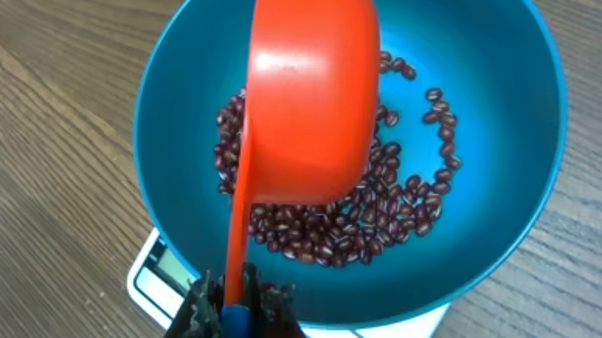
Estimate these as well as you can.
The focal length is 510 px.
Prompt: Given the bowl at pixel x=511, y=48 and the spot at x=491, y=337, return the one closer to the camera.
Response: the bowl at pixel x=511, y=48

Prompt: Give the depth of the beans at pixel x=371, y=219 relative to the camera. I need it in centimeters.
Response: ~24.0 centimeters

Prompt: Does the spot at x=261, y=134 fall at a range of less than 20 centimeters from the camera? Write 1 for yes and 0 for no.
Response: 1

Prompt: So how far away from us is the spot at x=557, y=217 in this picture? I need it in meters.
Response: ~0.265 meters

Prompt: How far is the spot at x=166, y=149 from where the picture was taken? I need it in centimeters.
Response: ~22.8 centimeters

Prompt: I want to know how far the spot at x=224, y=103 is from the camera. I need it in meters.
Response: ~0.264 meters

